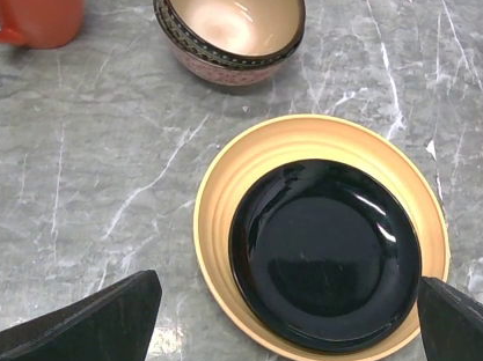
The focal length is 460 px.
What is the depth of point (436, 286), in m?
0.132
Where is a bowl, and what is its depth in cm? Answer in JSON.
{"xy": [233, 2], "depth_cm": 37.9}
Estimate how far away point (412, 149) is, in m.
0.424
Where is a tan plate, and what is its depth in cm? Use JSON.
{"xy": [277, 141], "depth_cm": 36.7}
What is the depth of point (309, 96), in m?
0.413
